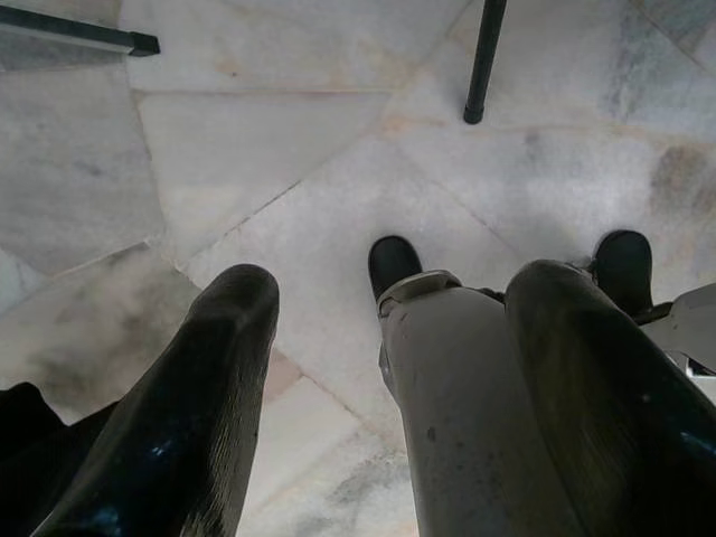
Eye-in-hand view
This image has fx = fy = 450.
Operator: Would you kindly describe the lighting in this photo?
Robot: Rather dim, soft and uneven.
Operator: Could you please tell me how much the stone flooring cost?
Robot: I'm sorry, but I can't tell the price of the flooring from a photo.
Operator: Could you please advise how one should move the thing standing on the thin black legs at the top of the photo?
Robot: Lift it gently; avoid dragging it.
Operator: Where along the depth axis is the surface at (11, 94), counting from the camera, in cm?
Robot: Close to 58.2 cm.
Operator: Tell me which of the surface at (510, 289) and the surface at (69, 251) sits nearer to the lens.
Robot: The surface at (510, 289) is closer.
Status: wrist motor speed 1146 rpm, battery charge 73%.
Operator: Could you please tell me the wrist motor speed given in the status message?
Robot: The wrist motor speed is given as 1146 rpm.
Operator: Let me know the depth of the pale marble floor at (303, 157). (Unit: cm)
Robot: Roughly 58.3 cm from the viewpoint.
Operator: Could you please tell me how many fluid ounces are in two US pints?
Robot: There are 32 US fluid ounces in two US pints.
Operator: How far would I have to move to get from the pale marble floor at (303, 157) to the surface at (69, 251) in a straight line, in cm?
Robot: Just about 35.0 cm.
